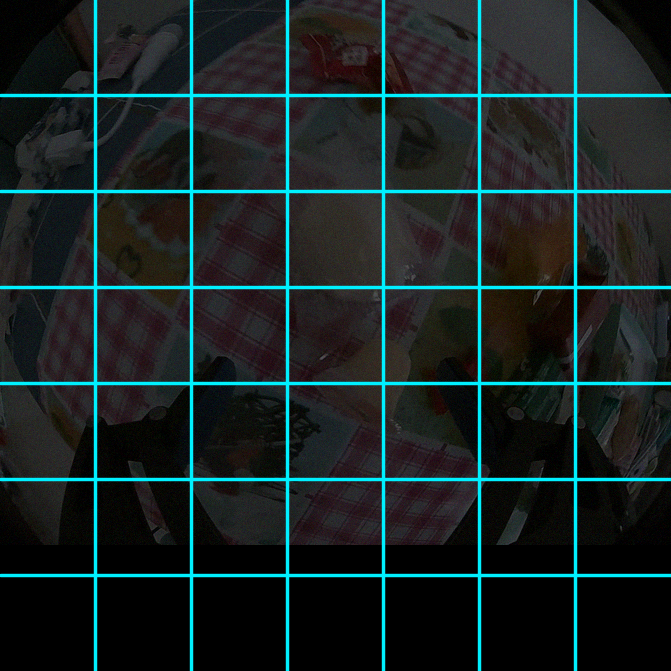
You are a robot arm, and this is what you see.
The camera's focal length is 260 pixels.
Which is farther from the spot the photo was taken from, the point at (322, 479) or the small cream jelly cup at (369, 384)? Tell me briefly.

Probably the point at (322, 479).

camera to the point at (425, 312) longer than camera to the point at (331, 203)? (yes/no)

yes

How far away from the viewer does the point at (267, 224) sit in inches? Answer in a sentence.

It's roughly 5.6 inches from the lens.

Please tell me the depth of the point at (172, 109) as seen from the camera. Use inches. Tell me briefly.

5.8 inches, roughly.

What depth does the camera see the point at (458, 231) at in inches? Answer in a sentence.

I'd say 5.9 inches.

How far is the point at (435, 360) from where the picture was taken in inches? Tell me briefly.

Close to 5.5 inches.

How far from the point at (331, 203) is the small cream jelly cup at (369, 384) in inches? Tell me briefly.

Approximately 3.1 inches.

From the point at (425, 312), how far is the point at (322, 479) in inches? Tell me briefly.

approx 4.7 inches

